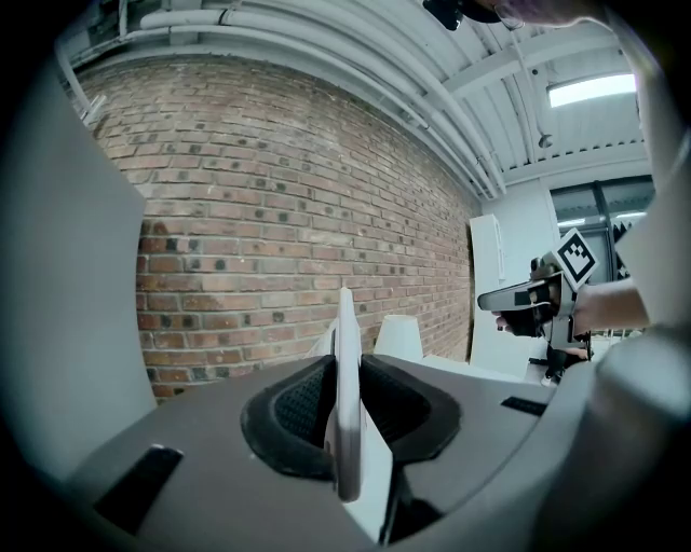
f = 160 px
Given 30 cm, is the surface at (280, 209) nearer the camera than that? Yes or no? no
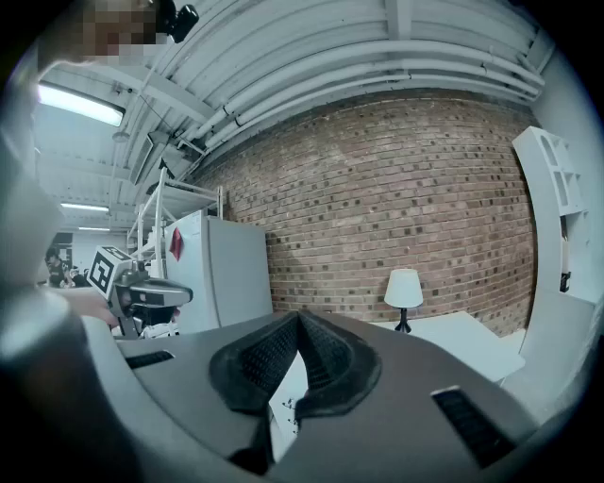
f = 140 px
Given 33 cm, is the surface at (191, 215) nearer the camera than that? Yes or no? no
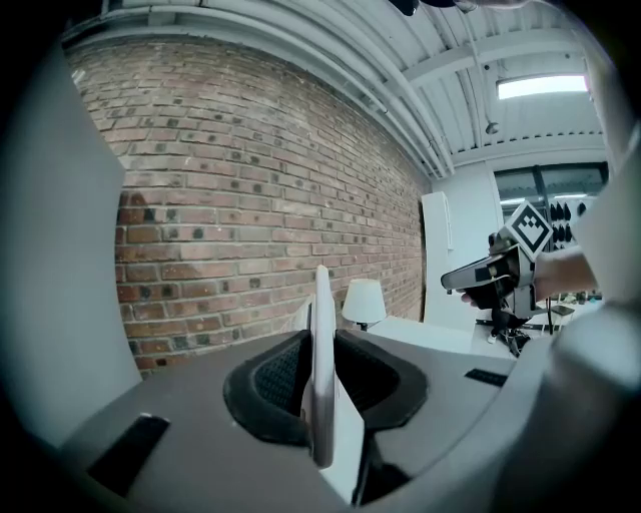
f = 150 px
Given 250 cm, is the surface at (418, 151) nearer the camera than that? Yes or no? yes
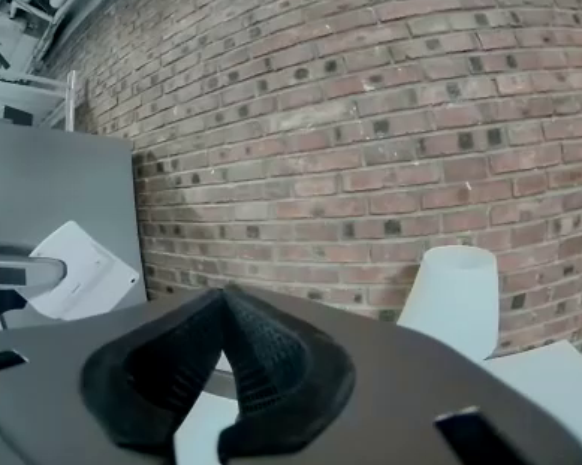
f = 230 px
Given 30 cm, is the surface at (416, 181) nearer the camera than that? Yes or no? no
